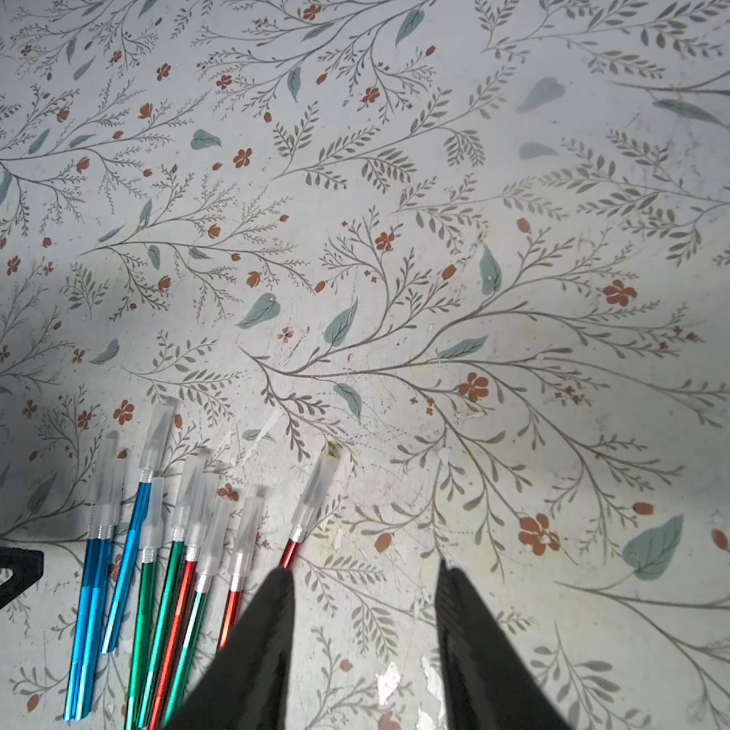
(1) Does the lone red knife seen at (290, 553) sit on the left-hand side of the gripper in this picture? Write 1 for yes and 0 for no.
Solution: 1
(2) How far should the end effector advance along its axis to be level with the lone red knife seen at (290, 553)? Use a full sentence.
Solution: Only counting the approach direction, the lone red knife seen at (290, 553) is forward of the fingertip plane by 9.7 centimetres.
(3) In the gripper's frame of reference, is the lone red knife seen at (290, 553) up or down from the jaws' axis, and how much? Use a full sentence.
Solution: For the arm to point straight at the lone red knife seen at (290, 553), its up/down shift in the gripper frame is 10.6 centimetres down.
